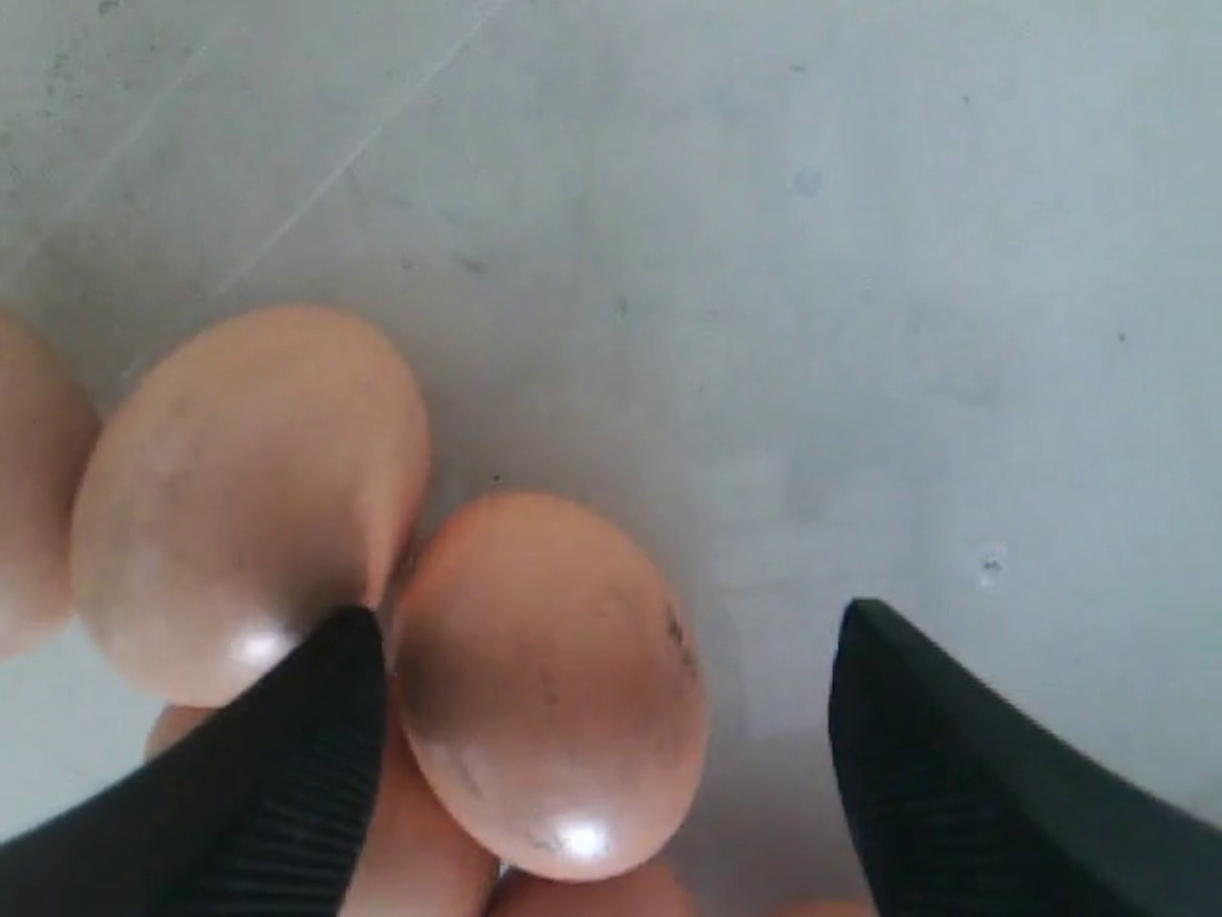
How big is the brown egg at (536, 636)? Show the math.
True size ≈ 5.2 cm
Opposite edges: (501, 493), (597, 877)
Size in the image = √((597 − 501)² + (877 − 493)²) = 396 px
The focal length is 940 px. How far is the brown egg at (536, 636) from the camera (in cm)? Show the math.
Distance = focal length × true size ÷ size in the image = 940 × 5.2 ÷ 396 = 12.3 cm
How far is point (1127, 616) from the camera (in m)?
0.160
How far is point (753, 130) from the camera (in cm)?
13.8
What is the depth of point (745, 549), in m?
0.160
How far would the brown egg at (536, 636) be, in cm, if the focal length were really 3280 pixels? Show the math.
Distance = focal length × true size ÷ size in the image = 3280 × 5.2 ÷ 396 = 43.1 cm
